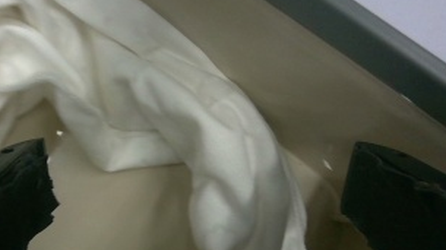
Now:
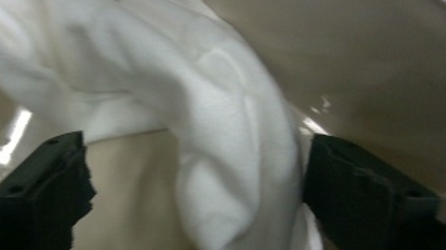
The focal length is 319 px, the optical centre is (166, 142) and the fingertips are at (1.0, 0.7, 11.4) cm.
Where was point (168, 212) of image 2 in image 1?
[181, 229]
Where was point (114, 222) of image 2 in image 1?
[133, 238]
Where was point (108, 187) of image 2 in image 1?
[131, 208]
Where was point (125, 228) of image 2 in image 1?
[141, 243]
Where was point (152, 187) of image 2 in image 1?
[168, 210]
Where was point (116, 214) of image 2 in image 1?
[136, 231]
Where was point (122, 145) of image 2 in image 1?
[146, 174]
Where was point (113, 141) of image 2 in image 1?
[139, 170]
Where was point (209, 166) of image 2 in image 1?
[216, 187]
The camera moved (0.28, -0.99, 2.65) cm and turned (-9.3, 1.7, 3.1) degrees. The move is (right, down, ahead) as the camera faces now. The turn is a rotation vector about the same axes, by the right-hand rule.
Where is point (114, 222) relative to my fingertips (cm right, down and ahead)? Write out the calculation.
Same point in image 1: (133, 238)
Lens distortion: small
Corrected for the turn = (133, 238) rotated by (9.3, -1.7, -3.1) degrees = (128, 186)
Shift in y = 186 - 222 = -36 px
Pixels from centre = 186 - 142 = 44 px
Depth = (focal length · move down - pixels from centre · move ahead) / shift = (319 · (-0.99) - 44 · 2.65) / (-36) = (-315.81 - 116.6) / (-36) = -432.41 / (-36) = 12.0 cm
Right of the camera = (x - centre x) · depth / focal length = (114 - 166) · 12.0 / 319 = -2.0 cm
Down from the camera = (y - centre y) · depth / focal length = (222 - 142) · 12.0 / 319 = 3.0 cm
Offset = (right, down, depth) - fingertips = (-2.0, 3.0, 12.0) - (1.0, 0.7, 11.4) = (-3.0, 2.3, 0.6) cm
Between the fingers? no
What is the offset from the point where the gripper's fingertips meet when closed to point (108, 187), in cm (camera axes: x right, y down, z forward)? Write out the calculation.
Same point in image 1: (131, 208)
Lens distortion: small
Corrected for the turn = (131, 208) rotated by (9.3, -1.7, -3.1) degrees = (124, 157)
Shift in y = 157 - 187 = -30 px
Pixels from centre = 157 - 142 = 15 px
Depth = (focal length · move down - pixels from centre · move ahead) / shift = (319 · (-0.99) - 15 · 2.65) / (-30) = (-315.81 - 39.75) / (-30) = -355.56 / (-30) = 11.9 cm
Right of the camera = (x - centre x) · depth / focal length = (108 - 166) · 11.9 / 319 = -2.2 cm
Down from the camera = (y - centre y) · depth / focal length = (187 - 142) · 11.9 / 319 = 1.7 cm
Offset = (right, down, depth) - fingertips = (-2.2, 1.7, 11.9) - (1.0, 0.7, 11.4) = (-3.2, 1.0, 0.5) cm
Between the fingers? maybe
